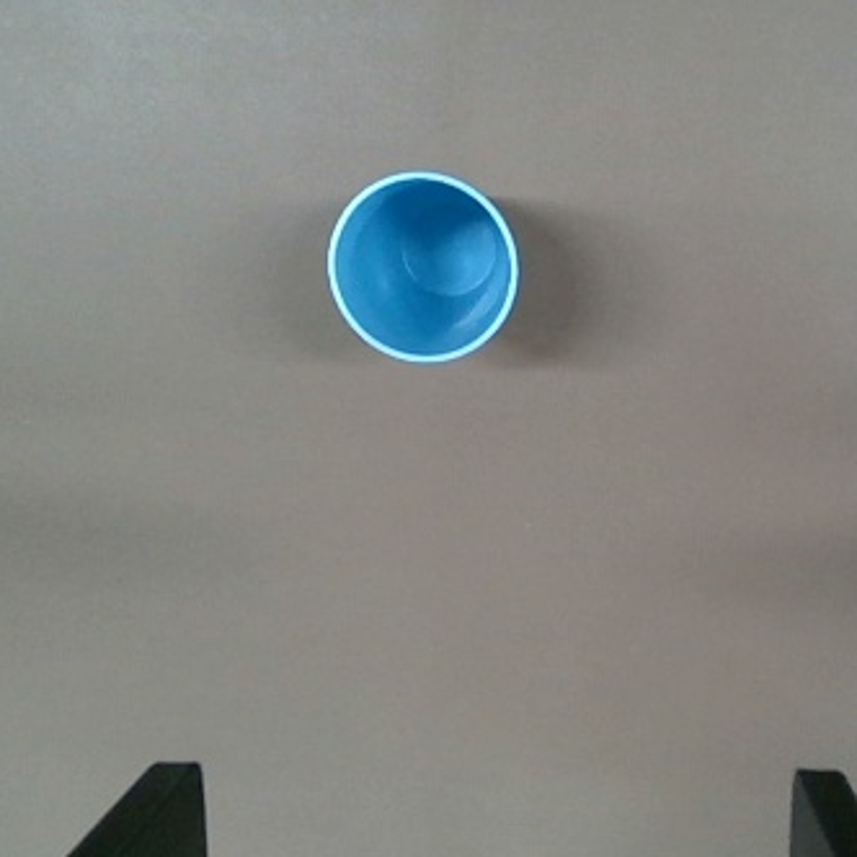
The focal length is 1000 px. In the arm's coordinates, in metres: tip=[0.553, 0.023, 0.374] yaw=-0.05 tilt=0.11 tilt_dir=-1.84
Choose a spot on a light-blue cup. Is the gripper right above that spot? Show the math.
Light-blue cup: pixel (422, 256)
Going straight down, the gripper lands at: (564, 382)
Offset right in the picture ~ -0.070 m
Offset up in the picture ~ 0.066 m
Picture right, in the arm's axes = (cos(yaw), sin(yaw)) = (cos(-0.05), sin(-0.05)) = (0.999, -0.050)
Picture up, in the arm's axes = (-sin(yaw), cos(yaw)) = (0.050, 0.999)
Move = offset right * picture right + offset up * picture up = -0.070 * (0.999, -0.050) + 0.066 * (0.050, 0.999) = (-0.067, 0.069) m
New position = tip + move = (0.553, 0.023) + (-0.067, 0.069) = (0.486, 0.092) m
Distance to move = sqrt((-0.067)**2 + 0.069**2) = 0.096 m
Lined up (within 0.02 m)? 0.096 >= 0.02, so no
